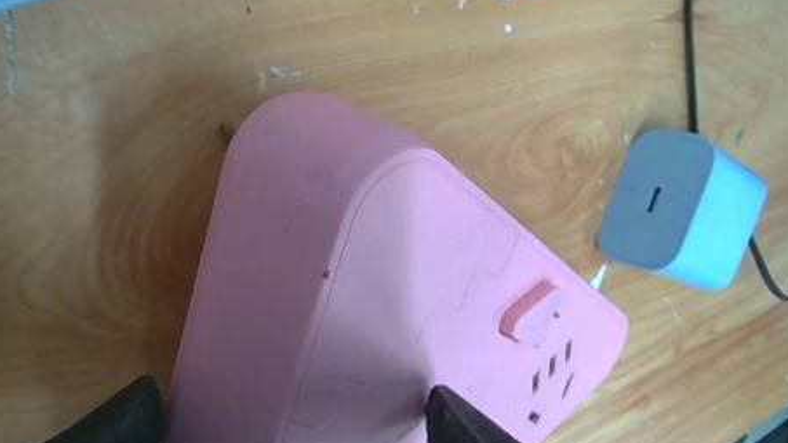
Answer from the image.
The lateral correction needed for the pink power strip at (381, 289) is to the right.
